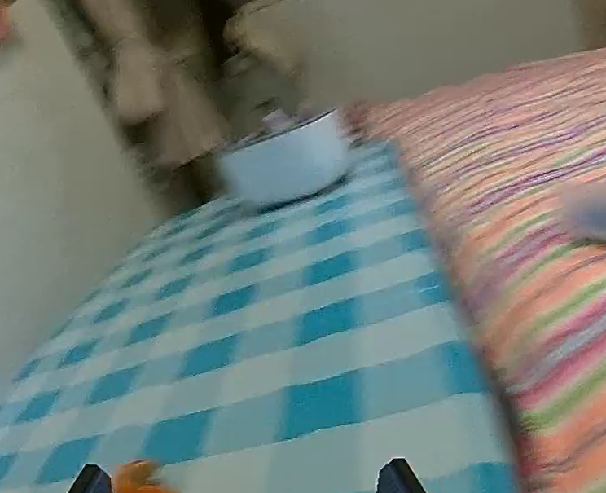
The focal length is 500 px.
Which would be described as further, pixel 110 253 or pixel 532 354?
pixel 110 253

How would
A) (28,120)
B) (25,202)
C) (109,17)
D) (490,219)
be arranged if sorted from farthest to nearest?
(109,17) → (28,120) → (25,202) → (490,219)

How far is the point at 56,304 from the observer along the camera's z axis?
1.042 m

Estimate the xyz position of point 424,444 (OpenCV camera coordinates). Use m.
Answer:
(0.067, 0.102, 0.246)

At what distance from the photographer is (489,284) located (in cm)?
40.5

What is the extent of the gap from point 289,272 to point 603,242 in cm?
32.6

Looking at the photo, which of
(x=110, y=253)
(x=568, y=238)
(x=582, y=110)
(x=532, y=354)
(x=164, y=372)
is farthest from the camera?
(x=110, y=253)

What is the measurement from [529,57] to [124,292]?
2.591m

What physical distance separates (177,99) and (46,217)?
32.26 inches

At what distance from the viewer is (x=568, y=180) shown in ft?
1.584

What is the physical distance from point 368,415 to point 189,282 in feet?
1.382

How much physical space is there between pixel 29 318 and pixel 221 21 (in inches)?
54.66

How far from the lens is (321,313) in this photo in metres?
0.433

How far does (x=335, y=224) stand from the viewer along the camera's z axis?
63.8cm

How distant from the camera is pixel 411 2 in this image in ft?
8.008

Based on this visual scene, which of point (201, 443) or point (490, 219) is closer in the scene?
point (201, 443)

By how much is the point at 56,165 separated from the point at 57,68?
1.311 feet

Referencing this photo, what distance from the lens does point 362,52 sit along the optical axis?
8.343 feet

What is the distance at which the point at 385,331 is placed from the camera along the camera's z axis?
366 mm

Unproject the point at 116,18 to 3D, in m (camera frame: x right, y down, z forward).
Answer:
(-0.633, -0.856, 1.598)

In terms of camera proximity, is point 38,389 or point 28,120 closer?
point 38,389

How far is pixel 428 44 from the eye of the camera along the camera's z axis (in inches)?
98.83

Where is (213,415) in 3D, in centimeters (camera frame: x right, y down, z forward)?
(-6.4, 12.2, 34.4)
